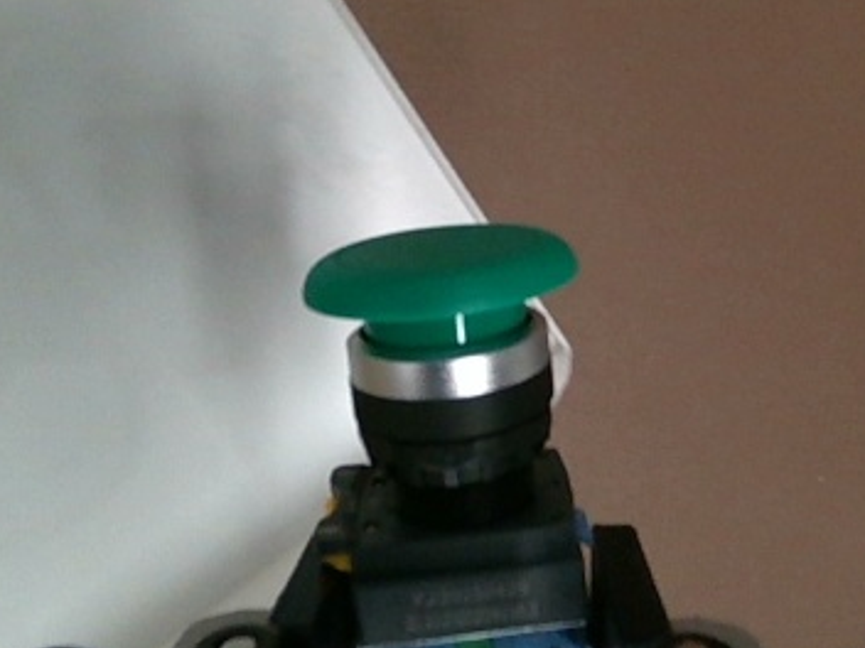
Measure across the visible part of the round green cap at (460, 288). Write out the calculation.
Real span ≈ 3.6 cm
Edge pixels: (305, 288), (556, 288)
Apparent span = 556 - 305 = 251 px
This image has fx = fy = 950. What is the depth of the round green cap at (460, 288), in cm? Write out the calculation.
Depth = focal length · real span / apparent span = 950 · 3.6 / 251 = 13.6 cm
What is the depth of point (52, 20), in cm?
29.3
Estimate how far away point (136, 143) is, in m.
0.301
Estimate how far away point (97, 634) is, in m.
0.306
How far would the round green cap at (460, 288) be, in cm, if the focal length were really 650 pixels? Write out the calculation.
Depth = focal length · real span / apparent span = 650 · 3.6 / 251 = 9.3 cm
